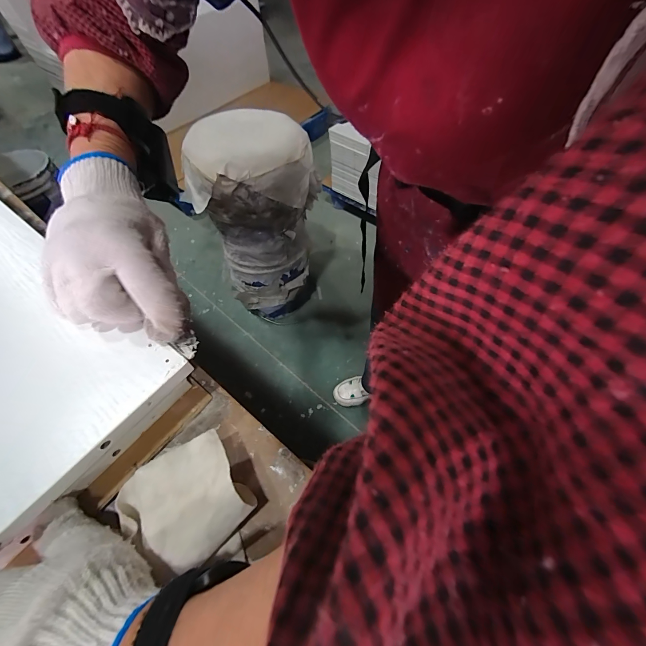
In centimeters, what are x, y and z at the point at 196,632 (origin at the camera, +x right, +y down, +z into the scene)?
(-4.0, 9.8, 9.7)

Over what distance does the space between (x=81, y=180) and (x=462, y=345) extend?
283 mm

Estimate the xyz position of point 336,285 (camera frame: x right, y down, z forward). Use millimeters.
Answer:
(60, -161, 1303)

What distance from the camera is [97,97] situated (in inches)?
9.41

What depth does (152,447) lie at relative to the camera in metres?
0.23

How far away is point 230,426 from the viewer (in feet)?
0.79

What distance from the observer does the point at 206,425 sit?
24.1 centimetres

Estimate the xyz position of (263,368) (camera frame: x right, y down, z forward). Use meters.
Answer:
(-0.220, 0.171, 1.132)

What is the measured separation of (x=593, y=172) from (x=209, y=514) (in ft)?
0.72

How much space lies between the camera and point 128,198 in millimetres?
216

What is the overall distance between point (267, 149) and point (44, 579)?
81.2 cm

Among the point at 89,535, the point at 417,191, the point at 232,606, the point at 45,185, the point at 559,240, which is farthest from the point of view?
the point at 45,185

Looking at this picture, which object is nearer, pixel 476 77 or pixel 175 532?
pixel 476 77

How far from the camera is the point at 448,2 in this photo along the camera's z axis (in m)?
0.12

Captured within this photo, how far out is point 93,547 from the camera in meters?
0.16

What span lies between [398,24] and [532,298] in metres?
0.15

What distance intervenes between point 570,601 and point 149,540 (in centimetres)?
21.9

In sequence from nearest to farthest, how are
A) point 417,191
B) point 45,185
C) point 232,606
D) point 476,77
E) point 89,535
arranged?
1. point 232,606
2. point 476,77
3. point 89,535
4. point 417,191
5. point 45,185

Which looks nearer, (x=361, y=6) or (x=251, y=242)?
(x=361, y=6)

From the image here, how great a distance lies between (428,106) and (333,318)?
109.0 centimetres

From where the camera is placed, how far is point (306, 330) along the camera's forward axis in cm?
120.4

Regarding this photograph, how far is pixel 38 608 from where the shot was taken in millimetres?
131

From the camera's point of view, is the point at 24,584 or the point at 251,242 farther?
the point at 251,242
